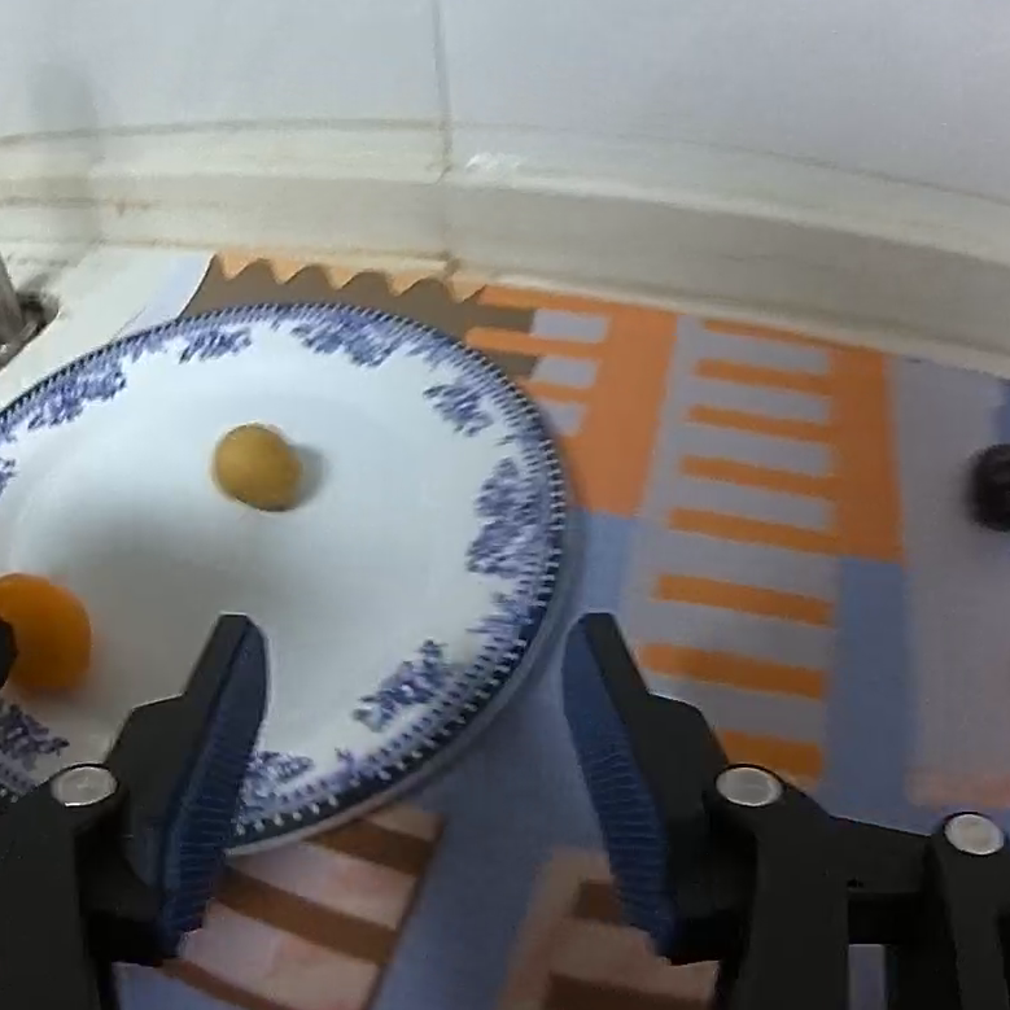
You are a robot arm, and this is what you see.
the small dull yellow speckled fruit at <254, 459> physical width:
2.8 cm
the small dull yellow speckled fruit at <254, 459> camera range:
24.2 cm
